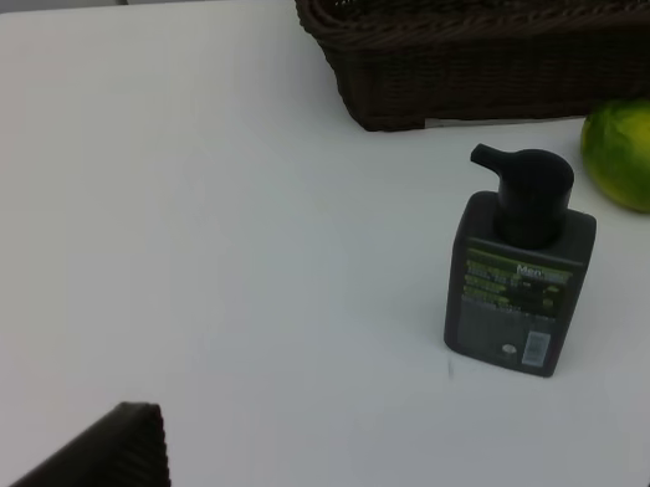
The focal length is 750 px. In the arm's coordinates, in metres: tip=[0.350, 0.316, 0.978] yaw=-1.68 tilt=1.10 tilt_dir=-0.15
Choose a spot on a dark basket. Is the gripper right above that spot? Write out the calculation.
Dark basket: pixel (454, 27)
Where the gripper would land: below the picture
Error right in the picture ~ 0.049 m
Error up in the picture ~ 0.334 m
Picture right, in the arm's axes = (cos(yaw), sin(yaw)) = (cos(-1.68), sin(-1.68)) = (-0.109, -0.994)
Picture up, in the arm's axes = (-sin(yaw), cos(yaw)) = (0.994, -0.109)
Move = error right * picture right + error up * picture up = 0.049 * (-0.109, -0.994) + 0.334 * (0.994, -0.109) = (0.327, -0.085) m
New position = tip + move = (0.350, 0.316) + (0.327, -0.085) = (0.677, 0.231) m
Length of the move = sqrt(0.327**2 + (-0.085)**2) = 0.338 m
Lined up (within 0.02 m)? 0.338 >= 0.02, so no
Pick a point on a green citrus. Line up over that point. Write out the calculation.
Green citrus: pixel (645, 155)
Where the gripper would land: below the picture
Error right in the picture ~ 0.168 m
Error up in the picture ~ 0.277 m
Picture right, in the arm's axes = (cos(yaw), sin(yaw)) = (cos(-1.68), sin(-1.68)) = (-0.109, -0.994)
Picture up, in the arm's axes = (-sin(yaw), cos(yaw)) = (0.994, -0.109)
Move = error right * picture right + error up * picture up = 0.168 * (-0.109, -0.994) + 0.277 * (0.994, -0.109) = (0.257, -0.197) m
New position = tip + move = (0.350, 0.316) + (0.257, -0.197) = (0.607, 0.119) m
Length of the move = sqrt(0.257**2 + (-0.197)**2) = 0.324 m
Lined up to begin with (within 0.02 m)? 0.324 >= 0.02, so no
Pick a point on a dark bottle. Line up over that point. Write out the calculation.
Dark bottle: pixel (523, 249)
Where the gripper would land: below the picture
Error right in the picture ~ 0.071 m
Error up in the picture ~ 0.163 m
Picture right, in the arm's axes = (cos(yaw), sin(yaw)) = (cos(-1.68), sin(-1.68)) = (-0.109, -0.994)
Picture up, in the arm's axes = (-sin(yaw), cos(yaw)) = (0.994, -0.109)
Move = error right * picture right + error up * picture up = 0.071 * (-0.109, -0.994) + 0.163 * (0.994, -0.109) = (0.154, -0.088) m
New position = tip + move = (0.350, 0.316) + (0.154, -0.088) = (0.504, 0.228) m
Length of the move = sqrt(0.154**2 + (-0.088)**2) = 0.177 m
Lined up to begin with (within 0.02 m)? 0.177 >= 0.02, so no
